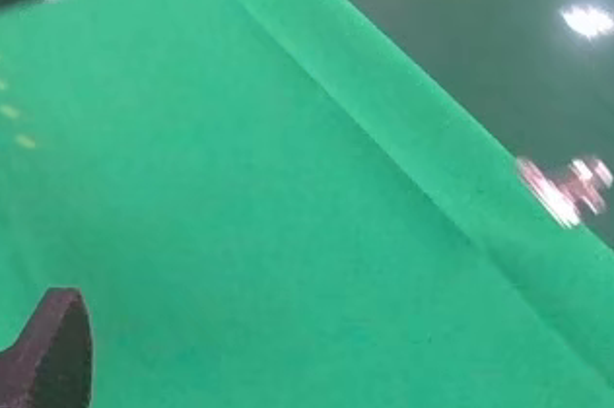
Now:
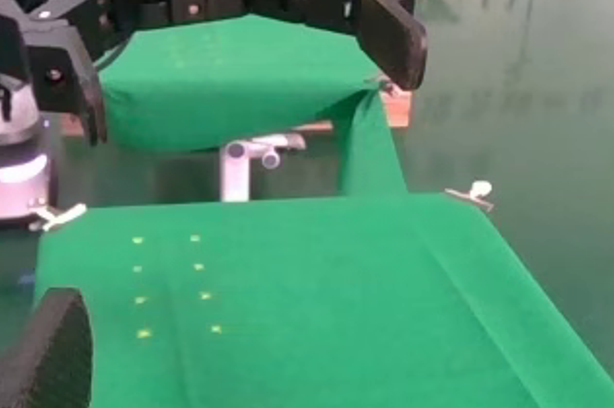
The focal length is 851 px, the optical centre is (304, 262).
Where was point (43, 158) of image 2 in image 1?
out of view
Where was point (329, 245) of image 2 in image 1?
[131, 23]
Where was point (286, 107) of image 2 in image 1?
out of view
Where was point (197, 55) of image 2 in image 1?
out of view
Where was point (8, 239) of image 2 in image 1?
out of view
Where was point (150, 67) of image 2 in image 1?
out of view
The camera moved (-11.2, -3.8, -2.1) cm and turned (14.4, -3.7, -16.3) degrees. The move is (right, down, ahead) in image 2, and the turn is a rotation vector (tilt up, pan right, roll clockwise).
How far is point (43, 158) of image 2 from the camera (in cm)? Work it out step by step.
Same point in image 1: out of view, so can't triangulate
Estimated depth ≈ 196.2 cm
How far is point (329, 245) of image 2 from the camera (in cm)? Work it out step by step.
Same point in image 1: (131, 23)
Lens distortion: small
Corrected for the turn = (131, 23) rotated by (-14.4, 3.7, 16.3) degrees = (234, 212)
Parallax in x = 234 − 329 = -95 px
Pixels from centre = 234 − 304 = -70 px
Depth = (focal length × move right − pixels from centre × move ahead) / parallax = (851 × (-11.2) − (-70) × (-2.1)) / (-95) = (-9531.2 − 147) / (-95) = -9678.2 / (-95) = 101.9 cm
